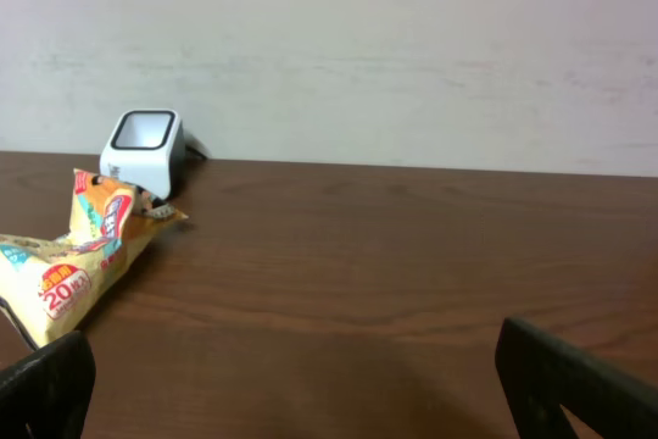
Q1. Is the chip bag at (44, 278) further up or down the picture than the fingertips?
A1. up

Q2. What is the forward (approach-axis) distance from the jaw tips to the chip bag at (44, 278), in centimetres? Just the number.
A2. 18

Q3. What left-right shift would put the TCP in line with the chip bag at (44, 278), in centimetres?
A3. left: 18

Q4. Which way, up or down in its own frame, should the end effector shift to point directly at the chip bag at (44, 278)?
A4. down

